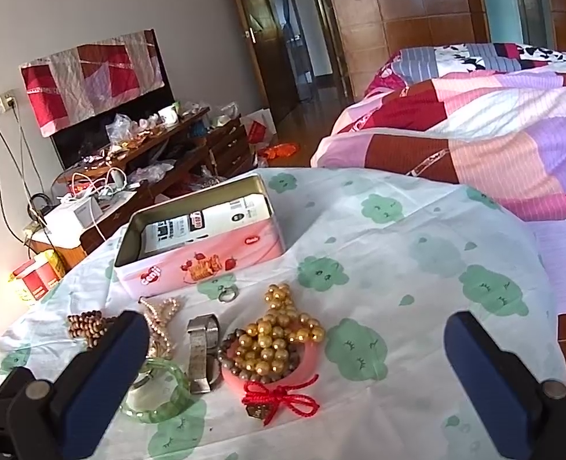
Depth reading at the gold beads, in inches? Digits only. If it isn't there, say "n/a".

10.4

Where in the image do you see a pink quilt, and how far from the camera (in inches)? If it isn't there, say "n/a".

(565,130), 18.8 inches

